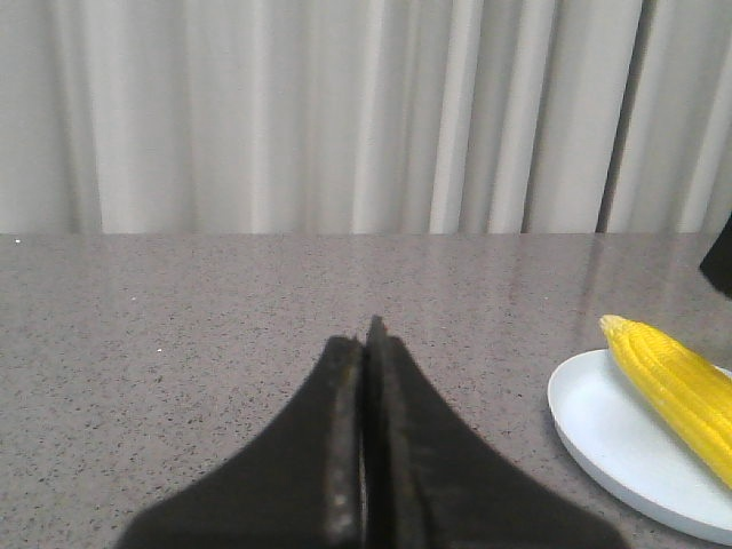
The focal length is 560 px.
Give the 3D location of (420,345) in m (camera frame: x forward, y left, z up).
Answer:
(0.487, -0.046, -0.084)

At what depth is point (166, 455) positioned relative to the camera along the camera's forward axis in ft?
1.144

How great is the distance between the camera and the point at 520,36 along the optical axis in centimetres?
70.1

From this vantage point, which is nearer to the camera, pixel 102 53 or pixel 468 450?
pixel 468 450

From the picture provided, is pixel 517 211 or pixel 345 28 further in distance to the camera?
pixel 517 211

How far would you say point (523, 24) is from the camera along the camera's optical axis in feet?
2.282

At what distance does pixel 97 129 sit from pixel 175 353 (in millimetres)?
343

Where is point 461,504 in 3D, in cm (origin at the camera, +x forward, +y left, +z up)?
(6.2, -1.0, -2.8)

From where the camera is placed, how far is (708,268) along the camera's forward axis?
0.342 metres

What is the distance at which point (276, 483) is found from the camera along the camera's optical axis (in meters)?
0.065

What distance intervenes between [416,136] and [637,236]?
34.6 cm

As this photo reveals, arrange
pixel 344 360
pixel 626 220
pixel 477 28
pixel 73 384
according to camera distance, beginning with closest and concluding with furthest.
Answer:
pixel 344 360 → pixel 73 384 → pixel 477 28 → pixel 626 220

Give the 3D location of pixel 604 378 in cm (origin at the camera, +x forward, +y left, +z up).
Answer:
(44.3, -18.6, -10.1)

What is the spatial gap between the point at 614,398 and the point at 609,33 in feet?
1.621

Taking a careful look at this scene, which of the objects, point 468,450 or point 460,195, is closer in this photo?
point 468,450

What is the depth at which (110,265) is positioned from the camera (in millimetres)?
613

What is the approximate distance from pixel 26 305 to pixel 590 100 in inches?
27.26

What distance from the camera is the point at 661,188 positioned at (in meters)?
0.821

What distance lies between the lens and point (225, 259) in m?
0.647

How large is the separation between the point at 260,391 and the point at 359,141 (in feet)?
1.273

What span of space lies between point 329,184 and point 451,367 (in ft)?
1.179

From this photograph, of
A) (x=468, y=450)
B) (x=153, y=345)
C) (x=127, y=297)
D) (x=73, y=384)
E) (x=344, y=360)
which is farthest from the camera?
(x=127, y=297)

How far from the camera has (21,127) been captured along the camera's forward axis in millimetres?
655
